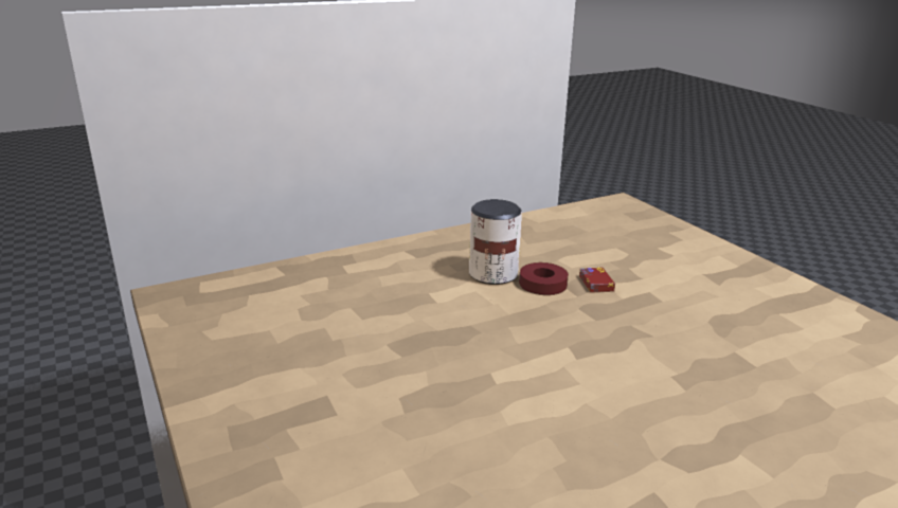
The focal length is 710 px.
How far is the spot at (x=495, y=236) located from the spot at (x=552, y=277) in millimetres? 105
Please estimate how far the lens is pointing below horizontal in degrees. 25
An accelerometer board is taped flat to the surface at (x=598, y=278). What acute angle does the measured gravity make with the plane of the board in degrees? 89
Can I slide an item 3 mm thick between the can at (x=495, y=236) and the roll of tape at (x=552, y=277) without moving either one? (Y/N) Y
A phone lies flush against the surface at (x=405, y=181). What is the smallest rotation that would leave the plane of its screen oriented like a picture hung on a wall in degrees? 0
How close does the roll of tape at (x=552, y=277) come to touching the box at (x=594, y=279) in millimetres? 25
